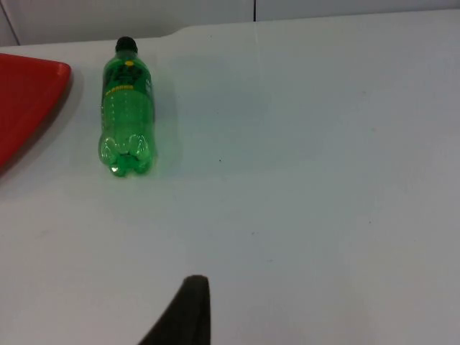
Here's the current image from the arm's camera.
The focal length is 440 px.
width check, the green bottle vs 10 centimetres: is it wider
(yes/no)
No.
How far into the scene is the red tray, counting from the camera (centimetres)? A rough figure will do. Tell me briefly.
I'd estimate 63 centimetres.
i need the depth for the green bottle
In centimetres, please. A rough figure will do. Tell me briefly.
49 centimetres, roughly.
